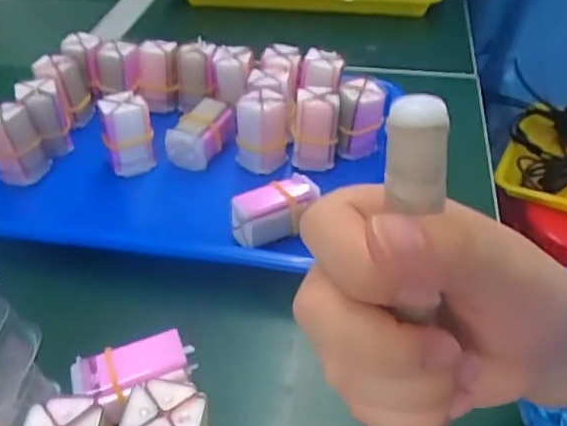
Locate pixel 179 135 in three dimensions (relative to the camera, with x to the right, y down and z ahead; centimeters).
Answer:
(-8.1, -6.0, 46.9)

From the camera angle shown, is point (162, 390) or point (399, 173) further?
point (162, 390)

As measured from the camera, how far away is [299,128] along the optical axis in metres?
0.46

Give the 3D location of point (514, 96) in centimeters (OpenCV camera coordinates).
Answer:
(37.6, -18.9, 99.0)

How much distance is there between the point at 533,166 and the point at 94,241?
670 mm

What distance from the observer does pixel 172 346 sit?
32.6 centimetres

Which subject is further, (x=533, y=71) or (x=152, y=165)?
(x=533, y=71)

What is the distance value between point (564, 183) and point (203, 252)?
650 mm

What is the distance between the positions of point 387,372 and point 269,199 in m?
0.24

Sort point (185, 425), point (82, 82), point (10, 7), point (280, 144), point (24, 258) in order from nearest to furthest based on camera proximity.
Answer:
point (185, 425)
point (24, 258)
point (280, 144)
point (82, 82)
point (10, 7)

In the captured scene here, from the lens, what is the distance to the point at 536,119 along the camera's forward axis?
96.8cm

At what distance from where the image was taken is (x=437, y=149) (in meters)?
0.17

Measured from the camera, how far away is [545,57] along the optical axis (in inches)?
48.23

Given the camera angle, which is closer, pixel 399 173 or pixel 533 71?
pixel 399 173

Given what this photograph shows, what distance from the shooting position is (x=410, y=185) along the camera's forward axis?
0.555ft

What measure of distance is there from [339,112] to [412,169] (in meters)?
0.31

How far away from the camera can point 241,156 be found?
19.22 inches

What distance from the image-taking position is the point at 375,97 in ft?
1.54

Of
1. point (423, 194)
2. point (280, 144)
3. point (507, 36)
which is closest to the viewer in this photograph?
point (423, 194)

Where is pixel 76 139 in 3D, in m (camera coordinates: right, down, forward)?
(-0.180, -0.064, 0.523)

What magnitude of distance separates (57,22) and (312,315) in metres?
0.73

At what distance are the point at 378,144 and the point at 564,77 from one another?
1.13 metres

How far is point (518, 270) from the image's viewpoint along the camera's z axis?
6.78 inches
